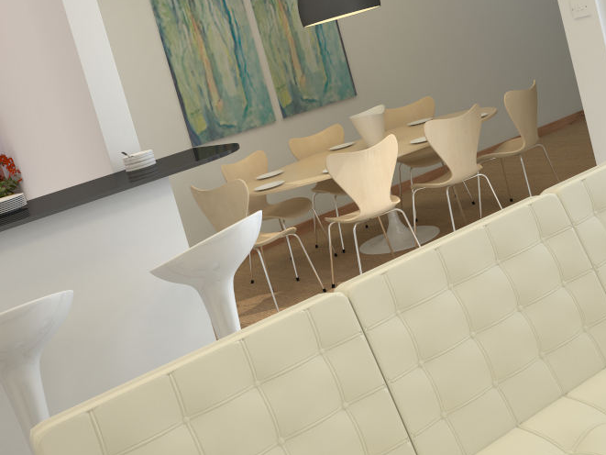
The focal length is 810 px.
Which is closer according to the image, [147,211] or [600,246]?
[600,246]

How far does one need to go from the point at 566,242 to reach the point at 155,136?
15.2 feet

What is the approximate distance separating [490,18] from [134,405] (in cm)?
743

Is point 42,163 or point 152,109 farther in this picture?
point 152,109

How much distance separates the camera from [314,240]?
22.5ft

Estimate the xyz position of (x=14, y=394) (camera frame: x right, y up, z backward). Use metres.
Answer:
(-0.91, -0.52, -2.61)

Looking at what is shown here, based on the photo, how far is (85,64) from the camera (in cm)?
369

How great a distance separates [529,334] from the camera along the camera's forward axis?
7.29ft

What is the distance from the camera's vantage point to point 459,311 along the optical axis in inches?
84.4

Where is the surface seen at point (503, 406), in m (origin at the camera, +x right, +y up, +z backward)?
(0.51, -0.45, -2.13)

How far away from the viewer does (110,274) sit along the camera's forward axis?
315 centimetres

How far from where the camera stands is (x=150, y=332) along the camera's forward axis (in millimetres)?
3248

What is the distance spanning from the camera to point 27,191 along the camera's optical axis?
5448mm

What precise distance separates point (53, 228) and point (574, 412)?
6.27ft

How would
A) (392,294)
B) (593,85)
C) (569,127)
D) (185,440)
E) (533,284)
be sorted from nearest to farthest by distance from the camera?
1. (185,440)
2. (392,294)
3. (533,284)
4. (593,85)
5. (569,127)

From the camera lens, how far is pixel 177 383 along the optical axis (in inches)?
70.4

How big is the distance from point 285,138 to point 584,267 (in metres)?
4.92

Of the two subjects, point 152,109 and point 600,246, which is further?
point 152,109

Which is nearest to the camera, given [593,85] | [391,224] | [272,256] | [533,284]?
[533,284]

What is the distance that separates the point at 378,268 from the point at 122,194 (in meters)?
1.39

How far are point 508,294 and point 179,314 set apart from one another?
1518 mm

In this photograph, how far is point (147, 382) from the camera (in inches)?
69.3

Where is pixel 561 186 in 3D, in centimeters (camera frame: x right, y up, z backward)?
(77, 12, -242)
